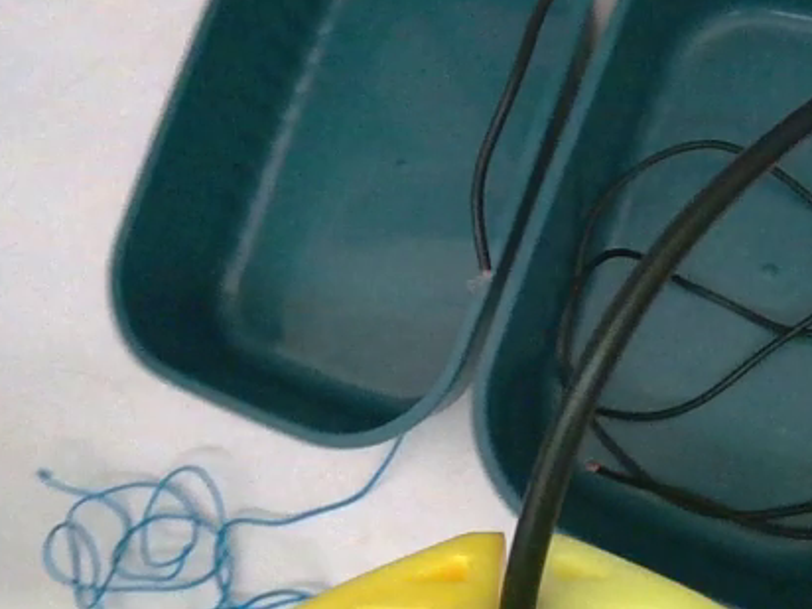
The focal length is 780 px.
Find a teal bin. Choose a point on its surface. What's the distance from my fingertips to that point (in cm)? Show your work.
Where the fingertips would meet: at (513, 574), depth ≈ 9.4 cm
Teal bin: at (294, 263), depth ≈ 37.0 cm
Ahead = object depth − fingertip depth = 37.0 − 9.4 = 27.6 cm
Right of the fingertips ≈ -10.1 cm
Down from the fingertips ≈ -5.0 cm
Straight-line distance = √(ahead² + right² + down²) = √(27.6² + (-10.1)² + (-5.0)²) = 29.8 cm
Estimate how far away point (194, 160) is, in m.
0.343
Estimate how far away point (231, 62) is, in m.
0.345
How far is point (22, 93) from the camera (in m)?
0.439
